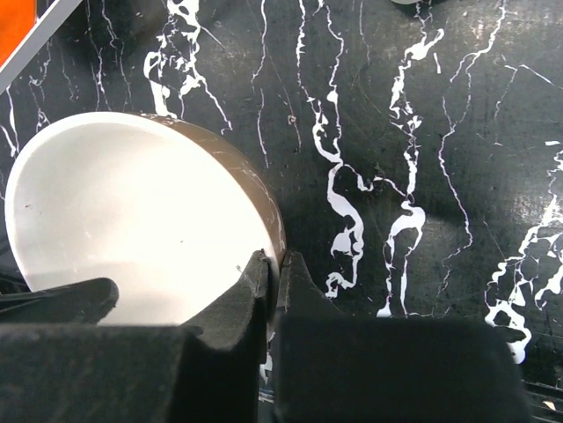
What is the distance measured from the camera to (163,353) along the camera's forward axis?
0.037m

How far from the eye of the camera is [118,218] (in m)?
0.184

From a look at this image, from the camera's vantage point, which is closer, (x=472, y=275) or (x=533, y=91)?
(x=533, y=91)

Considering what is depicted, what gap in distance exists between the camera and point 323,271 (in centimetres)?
27.5

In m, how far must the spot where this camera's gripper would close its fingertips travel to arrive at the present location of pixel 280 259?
0.017

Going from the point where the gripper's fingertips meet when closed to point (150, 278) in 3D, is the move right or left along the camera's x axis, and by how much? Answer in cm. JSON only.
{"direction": "left", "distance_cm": 6.3}

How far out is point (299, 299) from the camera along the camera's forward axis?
3.72 inches

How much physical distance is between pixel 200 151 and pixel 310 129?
0.136 metres

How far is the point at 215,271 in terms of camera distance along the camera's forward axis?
0.187 meters

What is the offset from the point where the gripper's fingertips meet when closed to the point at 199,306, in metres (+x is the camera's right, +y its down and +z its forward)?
(-0.038, 0.027, 0.036)

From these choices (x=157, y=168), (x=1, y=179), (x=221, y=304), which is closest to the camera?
(x=221, y=304)

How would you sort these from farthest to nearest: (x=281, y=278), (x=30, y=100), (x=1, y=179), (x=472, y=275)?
(x=1, y=179)
(x=30, y=100)
(x=472, y=275)
(x=281, y=278)

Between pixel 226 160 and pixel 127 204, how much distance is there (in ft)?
0.244

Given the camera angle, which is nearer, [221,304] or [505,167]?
[221,304]

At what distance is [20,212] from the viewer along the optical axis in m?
0.161

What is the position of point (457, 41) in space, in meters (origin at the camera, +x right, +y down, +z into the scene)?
(0.096, -0.092, 0.202)

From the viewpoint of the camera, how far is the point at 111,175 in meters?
0.173

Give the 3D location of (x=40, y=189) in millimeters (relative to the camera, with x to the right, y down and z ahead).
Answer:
(-99, -9, 161)

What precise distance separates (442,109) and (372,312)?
141 millimetres

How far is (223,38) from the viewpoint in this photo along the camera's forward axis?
264 mm

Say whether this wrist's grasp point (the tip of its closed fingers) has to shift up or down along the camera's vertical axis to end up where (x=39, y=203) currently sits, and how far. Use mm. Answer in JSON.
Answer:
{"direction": "up", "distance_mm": 23}

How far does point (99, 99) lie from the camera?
1.084 ft

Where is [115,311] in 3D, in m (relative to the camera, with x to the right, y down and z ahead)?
(-0.079, 0.048, 0.185)

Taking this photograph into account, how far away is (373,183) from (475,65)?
0.087 m

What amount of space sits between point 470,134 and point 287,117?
11.5 cm

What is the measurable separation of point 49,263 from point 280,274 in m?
0.113

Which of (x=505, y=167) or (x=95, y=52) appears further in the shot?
(x=95, y=52)
